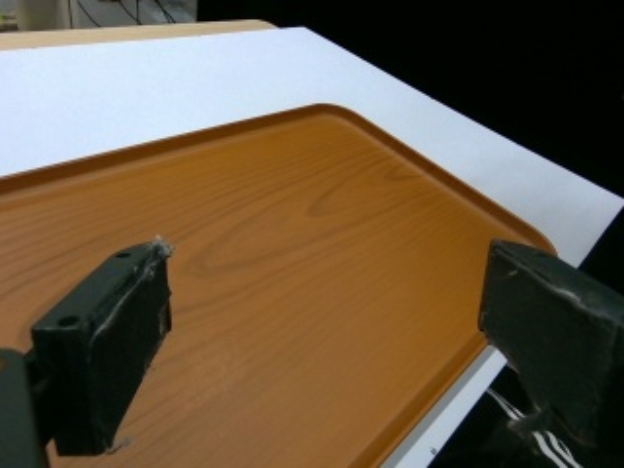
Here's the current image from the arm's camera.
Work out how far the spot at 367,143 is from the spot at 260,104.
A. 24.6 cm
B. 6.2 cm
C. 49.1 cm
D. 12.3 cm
D. 12.3 cm
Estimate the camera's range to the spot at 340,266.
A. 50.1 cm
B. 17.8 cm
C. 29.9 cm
C. 29.9 cm
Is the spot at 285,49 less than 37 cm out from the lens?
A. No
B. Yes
A. No
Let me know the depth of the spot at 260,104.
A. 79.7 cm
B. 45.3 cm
B. 45.3 cm
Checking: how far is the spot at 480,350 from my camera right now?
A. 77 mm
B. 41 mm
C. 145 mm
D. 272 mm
D. 272 mm
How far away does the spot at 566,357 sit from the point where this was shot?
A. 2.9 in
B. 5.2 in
A. 2.9 in
